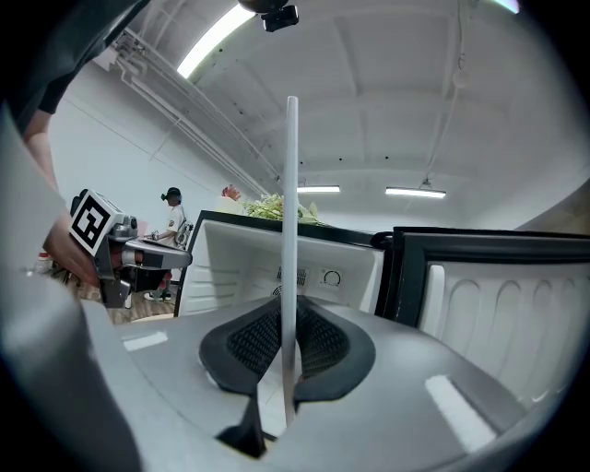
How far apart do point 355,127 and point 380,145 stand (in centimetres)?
71.0

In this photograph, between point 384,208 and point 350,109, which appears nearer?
point 350,109

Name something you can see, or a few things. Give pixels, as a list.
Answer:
- shelf (292,212)

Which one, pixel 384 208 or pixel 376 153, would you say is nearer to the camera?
pixel 376 153

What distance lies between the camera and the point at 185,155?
2.292 meters

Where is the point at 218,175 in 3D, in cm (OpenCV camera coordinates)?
(-193.4, -147.2, 315.1)

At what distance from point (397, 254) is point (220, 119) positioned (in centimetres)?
372.1

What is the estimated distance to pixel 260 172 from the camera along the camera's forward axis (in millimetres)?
3842

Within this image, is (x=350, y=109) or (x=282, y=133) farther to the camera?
(x=282, y=133)

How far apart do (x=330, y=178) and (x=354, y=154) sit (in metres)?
1.102

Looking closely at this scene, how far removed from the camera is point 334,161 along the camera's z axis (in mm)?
3450

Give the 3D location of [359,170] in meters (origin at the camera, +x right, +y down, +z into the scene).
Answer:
(1.756, -1.705, 3.367)

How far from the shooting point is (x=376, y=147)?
2611mm

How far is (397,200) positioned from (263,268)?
188.21 inches

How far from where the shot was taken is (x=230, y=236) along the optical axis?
1.070 ft

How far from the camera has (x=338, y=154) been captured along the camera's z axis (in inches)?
124.49

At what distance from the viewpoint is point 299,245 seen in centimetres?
23.9

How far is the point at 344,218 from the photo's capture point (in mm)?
4354
